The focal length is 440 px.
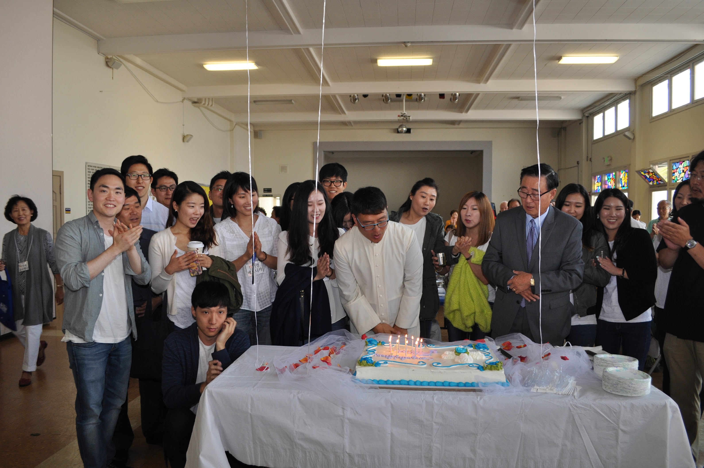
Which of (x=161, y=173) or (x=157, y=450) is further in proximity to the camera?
(x=161, y=173)

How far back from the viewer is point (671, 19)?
5.98m

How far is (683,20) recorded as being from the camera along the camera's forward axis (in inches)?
236

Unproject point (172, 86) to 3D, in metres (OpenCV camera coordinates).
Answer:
(-3.56, -2.94, 8.77)

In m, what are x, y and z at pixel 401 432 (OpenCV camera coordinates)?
(0.17, 0.69, 1.54)

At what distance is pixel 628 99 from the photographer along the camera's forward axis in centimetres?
915

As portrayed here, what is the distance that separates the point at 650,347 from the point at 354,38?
5.11 m

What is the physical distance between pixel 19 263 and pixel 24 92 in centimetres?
141

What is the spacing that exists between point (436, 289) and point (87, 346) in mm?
2010

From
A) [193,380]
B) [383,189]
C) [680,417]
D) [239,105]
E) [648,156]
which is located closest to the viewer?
[680,417]

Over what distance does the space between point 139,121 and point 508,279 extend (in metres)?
7.17

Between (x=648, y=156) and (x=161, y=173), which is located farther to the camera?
(x=648, y=156)

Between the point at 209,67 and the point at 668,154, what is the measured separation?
8170 millimetres

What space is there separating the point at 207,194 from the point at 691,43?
927 centimetres

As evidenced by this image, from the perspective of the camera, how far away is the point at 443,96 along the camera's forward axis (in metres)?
9.75

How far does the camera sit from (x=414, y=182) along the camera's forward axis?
49.2 feet

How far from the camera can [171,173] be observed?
3.62 meters

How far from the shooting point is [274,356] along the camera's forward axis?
1.98 meters

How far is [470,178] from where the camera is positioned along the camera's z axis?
47.2ft

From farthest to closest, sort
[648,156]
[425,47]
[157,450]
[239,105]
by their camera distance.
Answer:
[239,105] > [648,156] > [425,47] > [157,450]

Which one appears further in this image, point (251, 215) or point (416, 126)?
point (416, 126)

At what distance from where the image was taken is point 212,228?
265 centimetres

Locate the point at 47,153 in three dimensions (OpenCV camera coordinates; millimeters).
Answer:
(-2454, -647, 3549)
